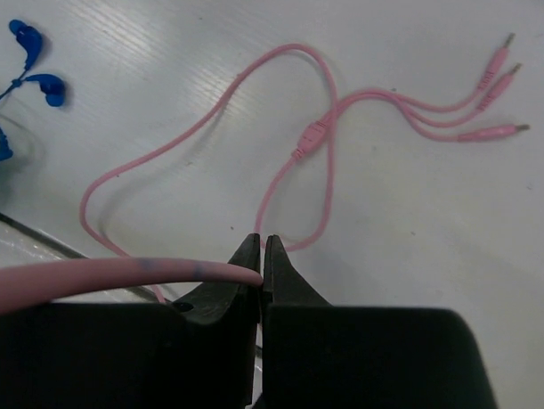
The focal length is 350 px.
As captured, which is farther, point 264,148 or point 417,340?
point 264,148

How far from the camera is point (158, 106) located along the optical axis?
0.891ft

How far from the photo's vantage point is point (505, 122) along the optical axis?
0.285 metres

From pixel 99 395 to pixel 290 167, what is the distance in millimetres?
259

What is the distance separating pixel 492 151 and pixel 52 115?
357 millimetres

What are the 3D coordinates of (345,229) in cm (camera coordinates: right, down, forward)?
(6.2, 2.1, 29.2)

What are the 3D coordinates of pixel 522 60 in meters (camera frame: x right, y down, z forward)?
(0.205, -0.118, 0.278)

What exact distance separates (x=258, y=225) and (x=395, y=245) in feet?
0.388

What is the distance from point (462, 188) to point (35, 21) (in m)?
0.361

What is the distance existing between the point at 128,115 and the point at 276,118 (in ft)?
0.378

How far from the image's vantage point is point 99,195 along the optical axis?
0.280 m

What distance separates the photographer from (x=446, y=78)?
0.277 metres

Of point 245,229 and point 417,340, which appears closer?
point 417,340

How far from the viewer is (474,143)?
286 mm

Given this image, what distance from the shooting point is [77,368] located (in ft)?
0.100

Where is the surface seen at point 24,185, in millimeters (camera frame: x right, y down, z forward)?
(-196, -15, 276)

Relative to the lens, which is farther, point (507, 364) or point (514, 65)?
point (507, 364)

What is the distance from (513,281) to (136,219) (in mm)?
330

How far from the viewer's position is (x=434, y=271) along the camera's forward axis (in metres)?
0.302

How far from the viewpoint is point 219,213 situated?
0.286 metres

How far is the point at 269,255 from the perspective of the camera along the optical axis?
120 mm

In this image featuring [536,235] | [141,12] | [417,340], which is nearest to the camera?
[417,340]

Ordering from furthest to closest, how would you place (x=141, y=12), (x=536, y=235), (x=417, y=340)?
(x=536, y=235) → (x=141, y=12) → (x=417, y=340)
